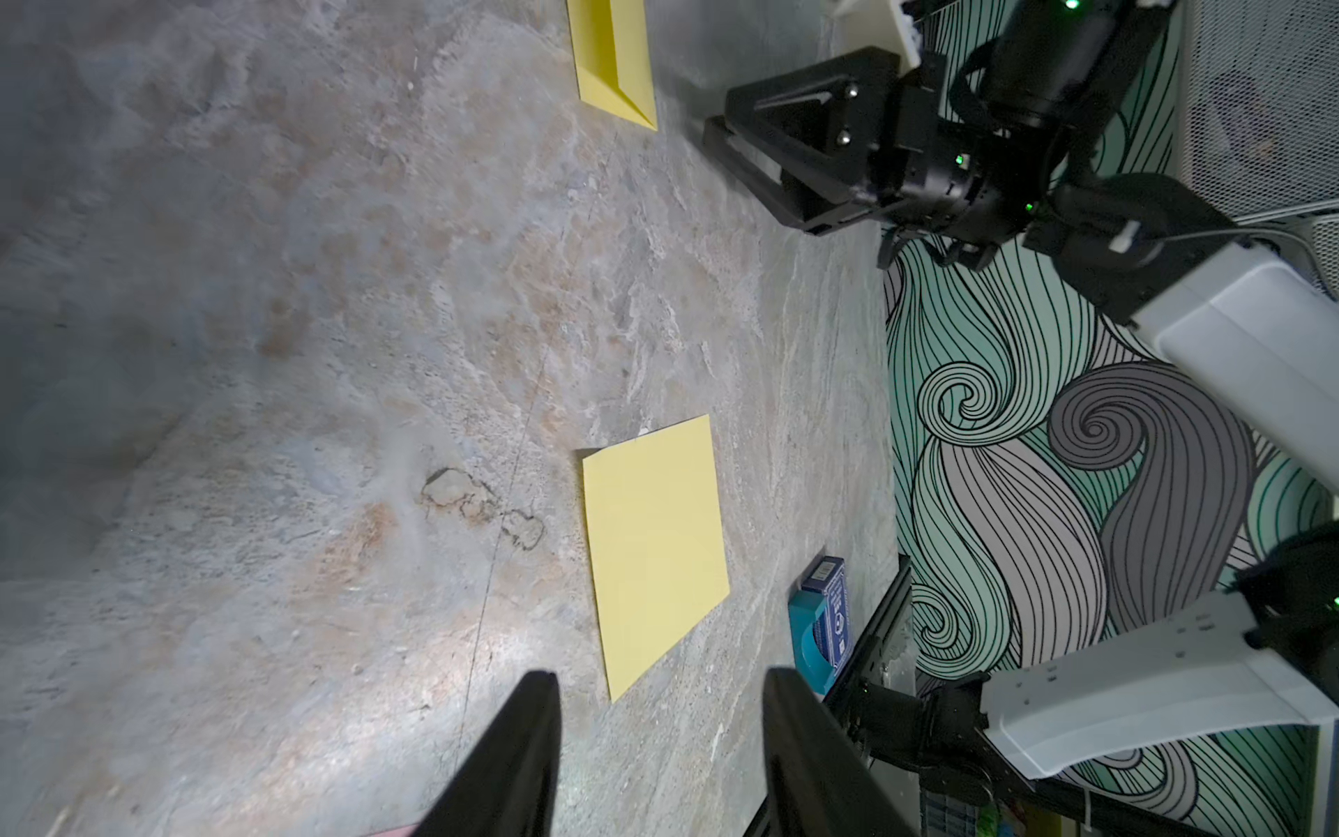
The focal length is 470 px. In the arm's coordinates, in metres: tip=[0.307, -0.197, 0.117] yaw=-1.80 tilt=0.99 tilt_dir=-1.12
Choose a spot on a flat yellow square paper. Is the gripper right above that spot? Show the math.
Flat yellow square paper: pixel (652, 552)
Spot straight below the gripper: (421, 596)
Error right in the picture ≈ 0.126 m
Error up in the picture ≈ -0.001 m
Picture right, in the arm's axes = (cos(yaw), sin(yaw)) = (cos(-1.80), sin(-1.80)) = (-0.227, -0.974)
Picture up, in the arm's axes = (-sin(yaw), cos(yaw)) = (0.974, -0.227)
Move = error right · picture right + error up · picture up = 0.126 · (-0.227, -0.974) + (-0.001) · (0.974, -0.227) = (-0.030, -0.122) m
Target = tip + move = (0.307, -0.197) + (-0.030, -0.122) = (0.277, -0.319) m
Length of the move = √((-0.030)² + (-0.122)²) = 0.126 m
Lined up (within 0.02 m)? 0.126 ≥ 0.02, so no
